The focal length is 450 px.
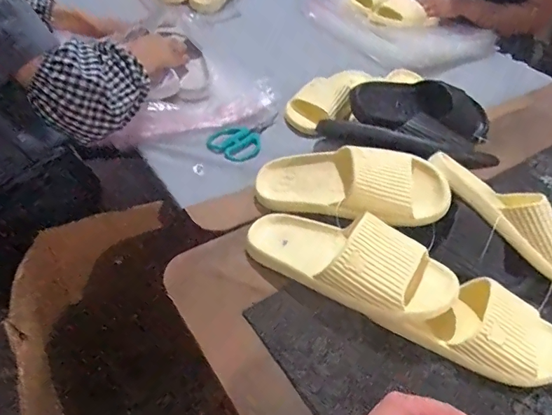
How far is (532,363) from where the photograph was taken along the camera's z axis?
1.623ft

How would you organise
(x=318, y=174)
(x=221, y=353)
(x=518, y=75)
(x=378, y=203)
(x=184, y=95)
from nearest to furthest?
(x=221, y=353), (x=378, y=203), (x=318, y=174), (x=184, y=95), (x=518, y=75)

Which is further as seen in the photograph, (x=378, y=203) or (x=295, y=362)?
(x=378, y=203)

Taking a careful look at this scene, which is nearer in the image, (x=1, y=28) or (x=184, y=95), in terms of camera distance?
(x=1, y=28)

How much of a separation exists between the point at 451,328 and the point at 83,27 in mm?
839

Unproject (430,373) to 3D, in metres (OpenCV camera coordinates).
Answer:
(0.170, 0.182, 0.491)

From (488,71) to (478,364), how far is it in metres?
0.797

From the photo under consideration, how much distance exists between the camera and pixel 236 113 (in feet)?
2.551

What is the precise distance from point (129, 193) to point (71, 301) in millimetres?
354

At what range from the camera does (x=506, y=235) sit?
57.0 centimetres

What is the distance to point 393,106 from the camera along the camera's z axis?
760mm

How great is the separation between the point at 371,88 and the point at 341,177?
237 mm

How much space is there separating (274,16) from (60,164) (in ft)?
2.637

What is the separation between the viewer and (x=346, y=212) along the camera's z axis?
58.0cm

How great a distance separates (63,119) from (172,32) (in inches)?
17.31

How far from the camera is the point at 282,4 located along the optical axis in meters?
1.314

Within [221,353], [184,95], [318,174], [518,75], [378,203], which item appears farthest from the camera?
[518,75]

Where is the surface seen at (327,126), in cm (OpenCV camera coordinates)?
(8.8, -13.8, 76.3)

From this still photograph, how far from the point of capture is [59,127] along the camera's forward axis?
56.2 cm

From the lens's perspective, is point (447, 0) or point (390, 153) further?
point (447, 0)

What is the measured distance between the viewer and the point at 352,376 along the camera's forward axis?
484 mm

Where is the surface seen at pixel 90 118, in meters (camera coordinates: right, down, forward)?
(-0.231, -0.111, 0.556)

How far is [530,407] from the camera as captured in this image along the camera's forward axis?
18.89 inches
